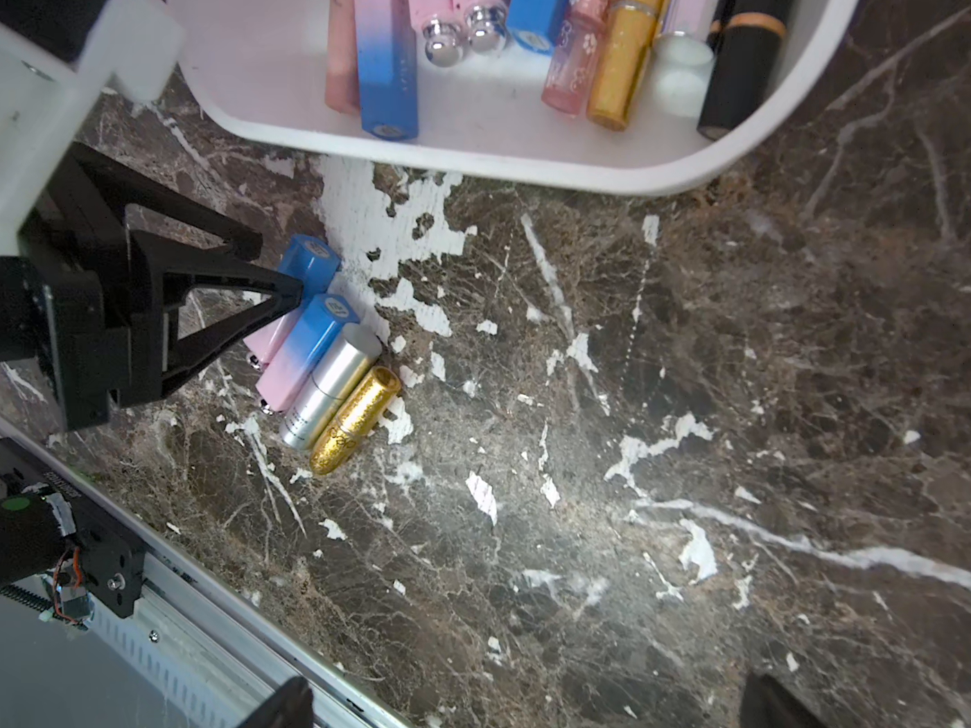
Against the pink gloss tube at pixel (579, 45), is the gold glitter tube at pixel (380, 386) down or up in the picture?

Down.

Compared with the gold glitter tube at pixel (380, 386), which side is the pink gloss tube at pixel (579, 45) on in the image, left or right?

Right.

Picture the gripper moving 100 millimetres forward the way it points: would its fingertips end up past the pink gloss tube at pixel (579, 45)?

Nope.

